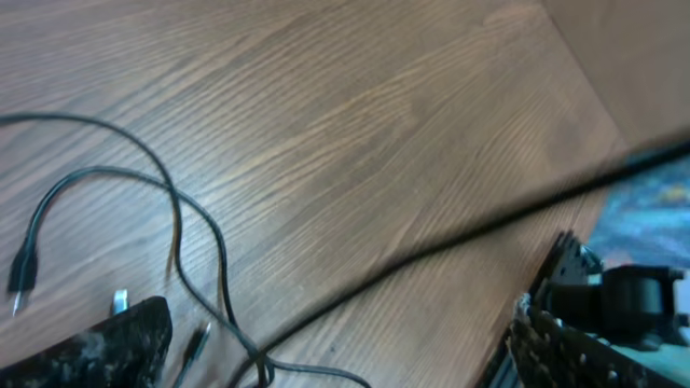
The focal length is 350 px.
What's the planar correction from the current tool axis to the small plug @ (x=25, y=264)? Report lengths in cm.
left 22.9 cm; down 8.2 cm
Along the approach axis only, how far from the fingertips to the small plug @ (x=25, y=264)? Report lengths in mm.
129 mm
